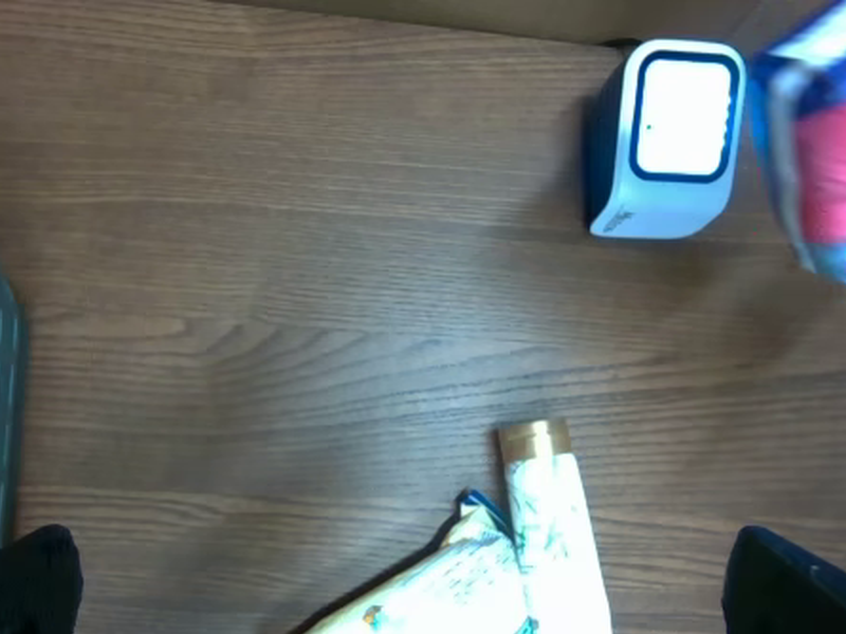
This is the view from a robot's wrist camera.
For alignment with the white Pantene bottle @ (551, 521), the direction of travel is right.
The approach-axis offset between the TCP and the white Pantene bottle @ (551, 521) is 9.5 inches.
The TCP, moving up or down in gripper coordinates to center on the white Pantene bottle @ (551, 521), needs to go 8.3 inches down.
